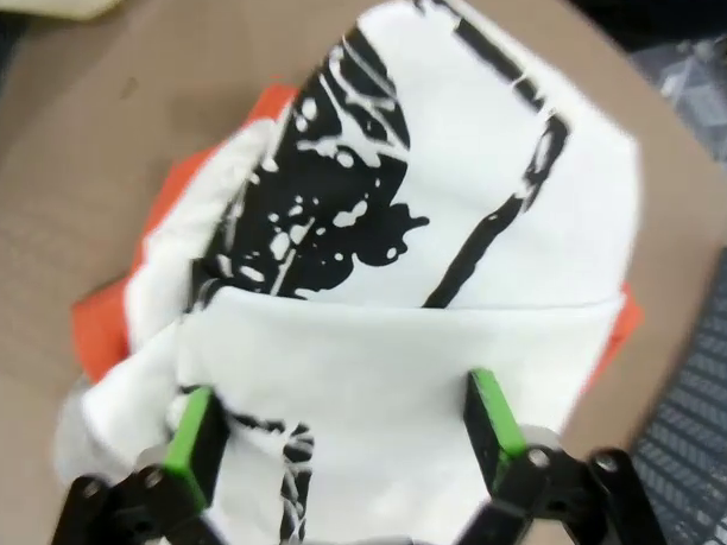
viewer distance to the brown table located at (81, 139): 191 mm.
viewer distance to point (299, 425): 124 mm.
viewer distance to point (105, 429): 124 mm.
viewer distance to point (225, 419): 125 mm.
